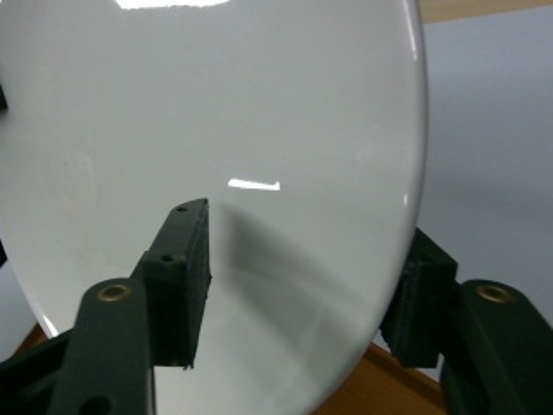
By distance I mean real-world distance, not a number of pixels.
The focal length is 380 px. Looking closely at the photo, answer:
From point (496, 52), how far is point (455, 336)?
0.23m

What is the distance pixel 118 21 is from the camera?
12.8 centimetres

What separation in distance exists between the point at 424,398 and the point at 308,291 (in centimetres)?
10.7

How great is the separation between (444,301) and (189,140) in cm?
7.7

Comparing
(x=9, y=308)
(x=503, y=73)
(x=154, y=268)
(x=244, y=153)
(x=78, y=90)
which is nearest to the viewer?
(x=154, y=268)

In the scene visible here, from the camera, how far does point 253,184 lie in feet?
0.30

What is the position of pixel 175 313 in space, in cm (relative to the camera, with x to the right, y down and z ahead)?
(-1.9, 2.0, 6.9)

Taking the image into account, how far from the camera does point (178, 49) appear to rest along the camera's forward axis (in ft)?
0.34

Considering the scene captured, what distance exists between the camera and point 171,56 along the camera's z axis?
10.7 centimetres

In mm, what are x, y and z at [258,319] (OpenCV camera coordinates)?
(-5, 28, 96)

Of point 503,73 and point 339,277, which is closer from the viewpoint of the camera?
point 339,277

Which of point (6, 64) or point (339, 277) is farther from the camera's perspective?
point (6, 64)

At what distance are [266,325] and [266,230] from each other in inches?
0.96

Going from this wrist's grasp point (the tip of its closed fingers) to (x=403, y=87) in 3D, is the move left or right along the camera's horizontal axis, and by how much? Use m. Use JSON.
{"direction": "right", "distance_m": 0.021}

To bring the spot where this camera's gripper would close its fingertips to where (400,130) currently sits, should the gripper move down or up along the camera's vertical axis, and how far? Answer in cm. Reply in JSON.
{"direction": "up", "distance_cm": 2.0}

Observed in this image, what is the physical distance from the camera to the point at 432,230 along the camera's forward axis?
0.655 feet

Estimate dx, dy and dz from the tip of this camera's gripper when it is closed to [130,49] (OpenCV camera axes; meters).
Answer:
(-0.050, -0.061, 0.012)

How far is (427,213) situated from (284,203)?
14.5cm

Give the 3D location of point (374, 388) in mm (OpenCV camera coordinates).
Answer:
(43, 80, 169)

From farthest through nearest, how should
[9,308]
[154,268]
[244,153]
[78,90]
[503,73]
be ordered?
[9,308], [503,73], [78,90], [244,153], [154,268]

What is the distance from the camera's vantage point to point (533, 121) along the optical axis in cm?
20.4

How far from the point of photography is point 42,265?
6.96 inches

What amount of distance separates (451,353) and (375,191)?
0.04 m

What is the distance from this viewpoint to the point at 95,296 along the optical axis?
6.6 cm

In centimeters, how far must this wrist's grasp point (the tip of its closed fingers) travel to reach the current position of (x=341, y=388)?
10.4

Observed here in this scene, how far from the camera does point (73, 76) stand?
0.515 feet

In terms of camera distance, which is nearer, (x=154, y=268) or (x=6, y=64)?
(x=154, y=268)
